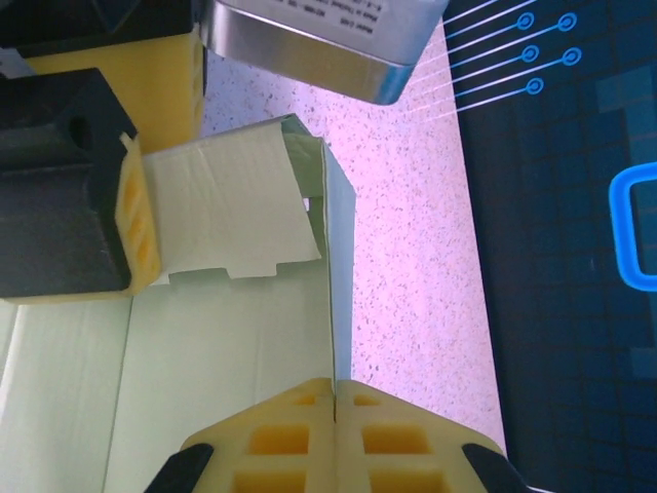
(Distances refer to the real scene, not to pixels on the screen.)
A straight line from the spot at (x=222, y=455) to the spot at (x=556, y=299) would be 506 millimeters long.
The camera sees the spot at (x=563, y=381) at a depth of 485 millimeters.
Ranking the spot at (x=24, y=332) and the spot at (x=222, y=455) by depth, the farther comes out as the spot at (x=24, y=332).
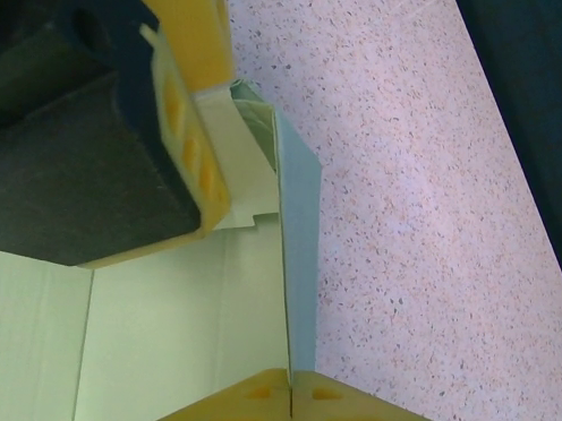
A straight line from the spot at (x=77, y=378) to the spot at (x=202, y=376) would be 52 millimeters long.
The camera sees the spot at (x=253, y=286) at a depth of 161 millimeters.
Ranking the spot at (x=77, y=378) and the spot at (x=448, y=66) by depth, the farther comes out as the spot at (x=448, y=66).
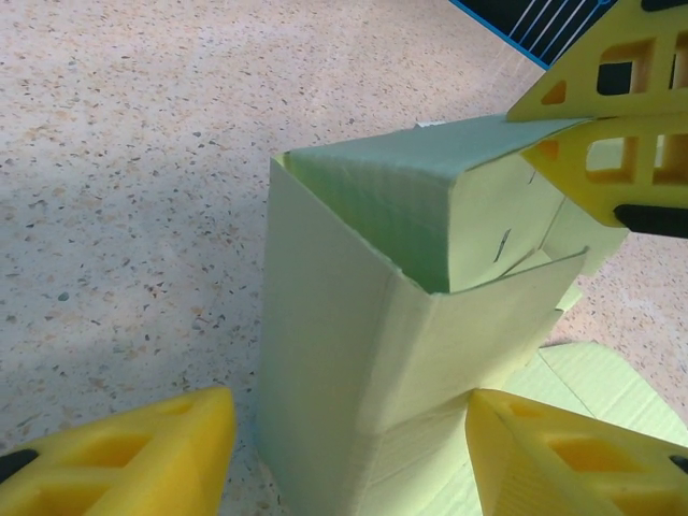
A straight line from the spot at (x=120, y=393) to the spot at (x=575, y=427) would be 127 millimeters long.
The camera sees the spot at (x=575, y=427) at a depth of 71 millimeters.
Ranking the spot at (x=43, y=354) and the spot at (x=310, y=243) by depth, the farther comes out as the spot at (x=43, y=354).
